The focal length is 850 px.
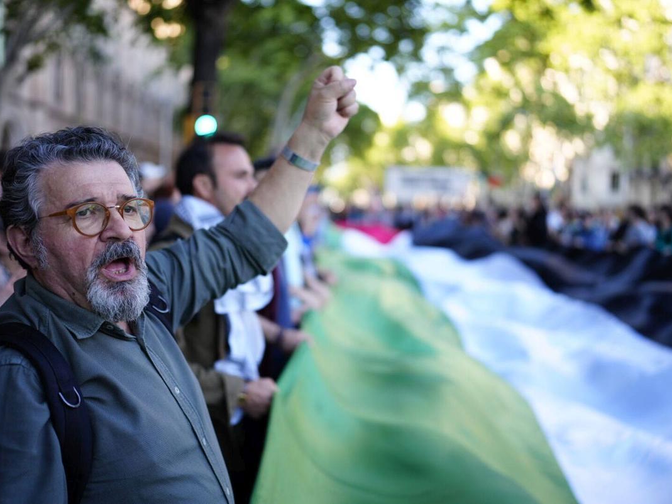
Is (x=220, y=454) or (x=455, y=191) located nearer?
(x=220, y=454)

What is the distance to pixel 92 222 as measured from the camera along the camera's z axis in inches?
82.9

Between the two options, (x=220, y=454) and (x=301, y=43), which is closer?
(x=220, y=454)

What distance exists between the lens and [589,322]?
26.3 feet

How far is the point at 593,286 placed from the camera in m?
11.2

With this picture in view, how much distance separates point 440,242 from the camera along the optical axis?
18174mm

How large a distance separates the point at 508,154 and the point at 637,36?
17.8 meters

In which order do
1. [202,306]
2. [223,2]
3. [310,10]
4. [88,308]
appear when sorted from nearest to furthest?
[88,308] → [202,306] → [223,2] → [310,10]

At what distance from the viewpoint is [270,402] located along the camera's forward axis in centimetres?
351

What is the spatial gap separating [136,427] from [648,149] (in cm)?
3351

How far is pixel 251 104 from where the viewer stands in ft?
112

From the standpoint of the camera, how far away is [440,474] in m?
3.26

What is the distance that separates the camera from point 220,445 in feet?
10.7

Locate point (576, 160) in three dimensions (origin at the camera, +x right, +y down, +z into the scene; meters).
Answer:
(14.20, -5.41, 50.14)

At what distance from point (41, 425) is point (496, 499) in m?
1.76

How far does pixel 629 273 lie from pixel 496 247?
10.6 ft

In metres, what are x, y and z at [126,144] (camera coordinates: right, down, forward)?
(-0.61, -0.31, 2.46)

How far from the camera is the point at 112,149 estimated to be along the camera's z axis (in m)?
2.24

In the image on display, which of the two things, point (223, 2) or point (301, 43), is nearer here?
point (223, 2)

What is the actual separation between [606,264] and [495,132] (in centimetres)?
2608

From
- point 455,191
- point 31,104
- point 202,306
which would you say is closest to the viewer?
point 202,306

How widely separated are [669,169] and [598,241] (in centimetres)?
3478

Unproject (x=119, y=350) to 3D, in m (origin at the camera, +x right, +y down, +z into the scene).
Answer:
(-0.52, 0.24, 2.04)
